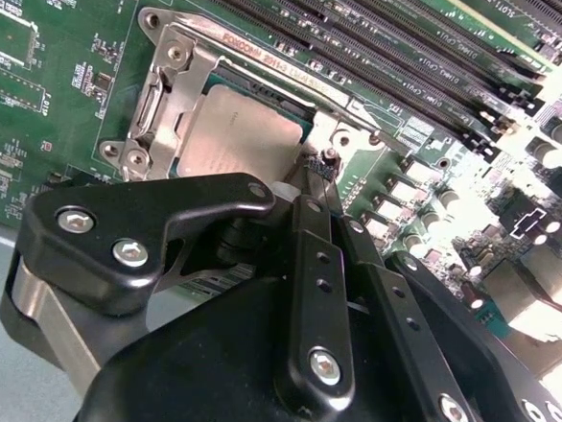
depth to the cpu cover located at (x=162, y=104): 14.2 cm
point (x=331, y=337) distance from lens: 7.1 cm
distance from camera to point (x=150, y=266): 7.1 cm
